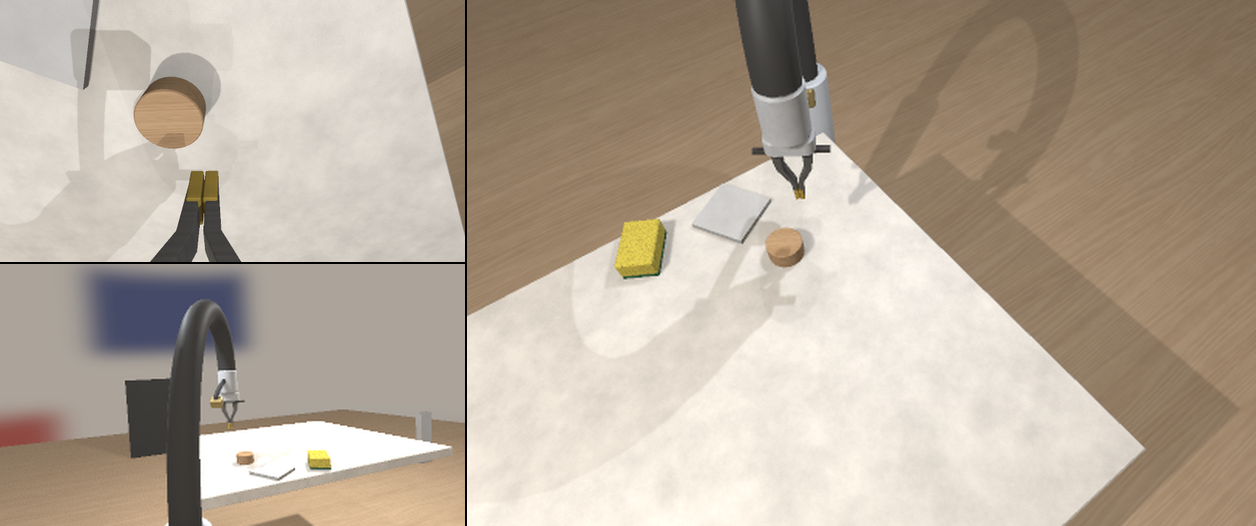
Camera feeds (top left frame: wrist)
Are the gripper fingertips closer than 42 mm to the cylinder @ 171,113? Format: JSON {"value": false}
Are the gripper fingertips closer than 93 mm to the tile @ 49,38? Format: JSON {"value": false}
